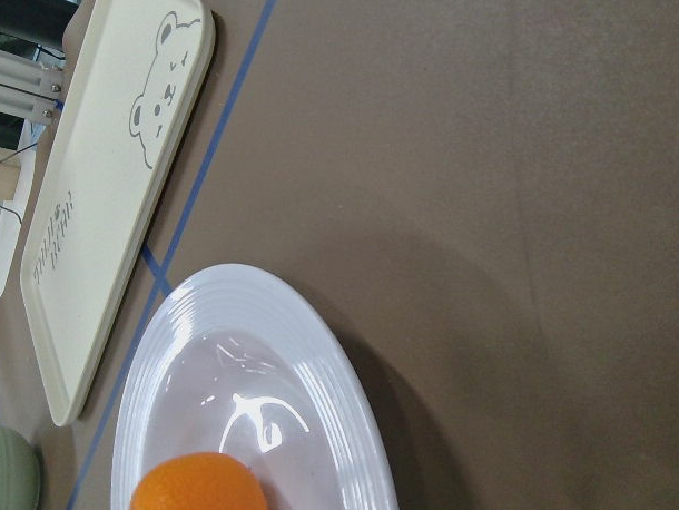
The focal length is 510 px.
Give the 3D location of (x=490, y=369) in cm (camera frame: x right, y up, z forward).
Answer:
(5.2, -3.9, 17.5)

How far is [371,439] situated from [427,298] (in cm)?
6.0

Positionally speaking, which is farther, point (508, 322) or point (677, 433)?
point (508, 322)

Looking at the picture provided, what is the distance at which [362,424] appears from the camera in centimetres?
16.3

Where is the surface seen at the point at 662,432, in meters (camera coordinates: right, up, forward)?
(0.087, -0.048, 0.137)

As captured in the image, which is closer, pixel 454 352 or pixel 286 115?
pixel 454 352

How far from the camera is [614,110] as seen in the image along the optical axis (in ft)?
0.512

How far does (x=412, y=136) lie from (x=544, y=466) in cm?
13.1

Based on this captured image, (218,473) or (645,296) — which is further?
(218,473)

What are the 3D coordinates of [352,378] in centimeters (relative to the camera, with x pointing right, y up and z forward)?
(0.4, -4.1, 17.0)

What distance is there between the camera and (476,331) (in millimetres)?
180

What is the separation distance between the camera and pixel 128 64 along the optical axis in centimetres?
45.5

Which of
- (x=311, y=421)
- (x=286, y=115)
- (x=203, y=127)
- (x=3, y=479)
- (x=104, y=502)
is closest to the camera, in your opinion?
(x=311, y=421)

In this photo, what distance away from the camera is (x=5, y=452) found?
0.478 meters

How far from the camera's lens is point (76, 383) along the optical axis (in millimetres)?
451

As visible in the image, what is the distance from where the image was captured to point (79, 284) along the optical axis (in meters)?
0.479

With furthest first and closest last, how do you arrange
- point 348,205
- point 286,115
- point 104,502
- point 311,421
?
point 104,502
point 286,115
point 348,205
point 311,421

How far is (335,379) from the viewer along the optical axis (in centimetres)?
17.6

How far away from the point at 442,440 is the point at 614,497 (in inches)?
2.29

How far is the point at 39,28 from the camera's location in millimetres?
707

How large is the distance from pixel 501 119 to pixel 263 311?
122mm

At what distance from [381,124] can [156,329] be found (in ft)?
0.541

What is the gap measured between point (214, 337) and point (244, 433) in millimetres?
48
